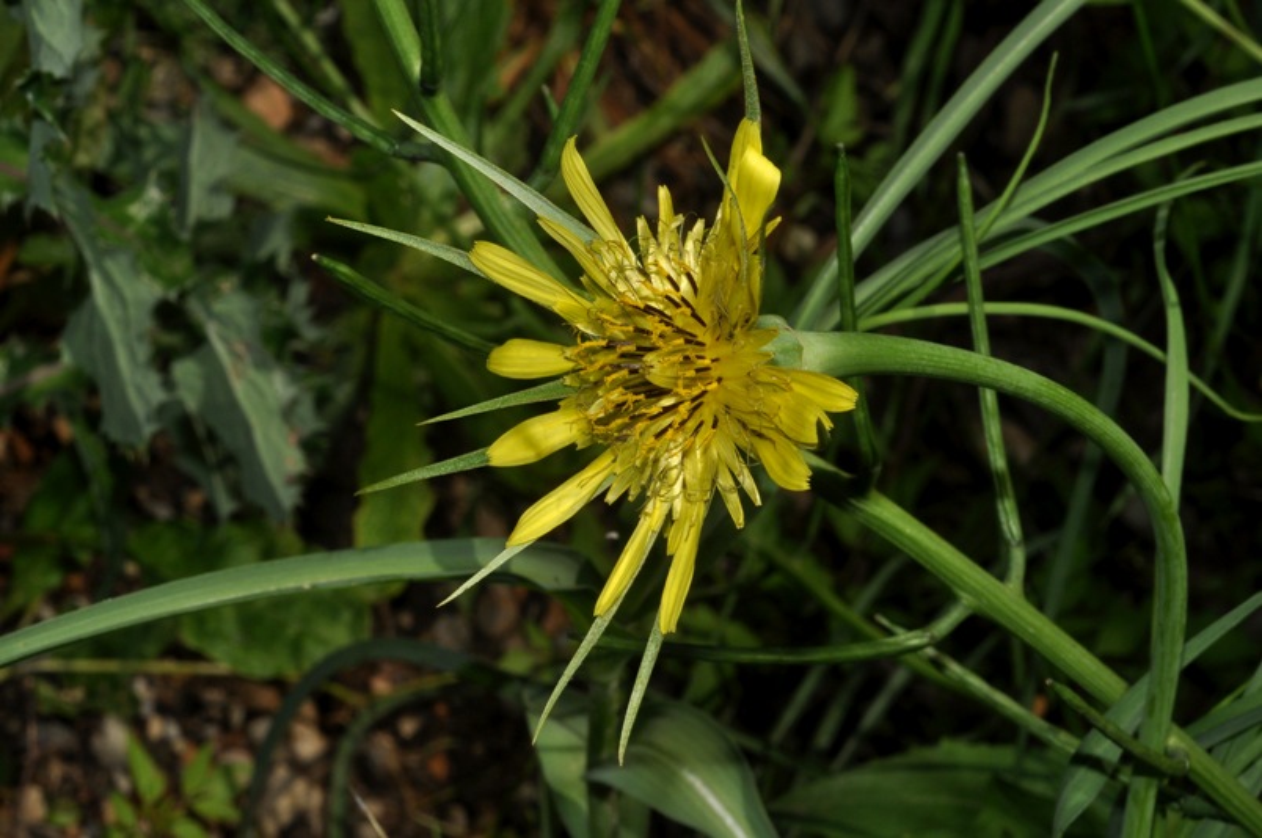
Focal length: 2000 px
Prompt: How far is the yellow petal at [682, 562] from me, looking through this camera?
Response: The camera sees the yellow petal at [682, 562] at a depth of 7.4 in.

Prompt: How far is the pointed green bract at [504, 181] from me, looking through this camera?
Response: The camera sees the pointed green bract at [504, 181] at a depth of 6.9 in.

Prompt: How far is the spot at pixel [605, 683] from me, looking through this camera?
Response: The camera sees the spot at pixel [605, 683] at a depth of 8.8 in.

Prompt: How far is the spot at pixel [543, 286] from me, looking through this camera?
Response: The camera sees the spot at pixel [543, 286] at a depth of 7.5 in.

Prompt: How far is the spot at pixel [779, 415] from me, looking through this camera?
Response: The camera sees the spot at pixel [779, 415] at a depth of 7.1 in.

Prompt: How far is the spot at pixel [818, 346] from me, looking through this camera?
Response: The camera sees the spot at pixel [818, 346] at a depth of 7.0 in.

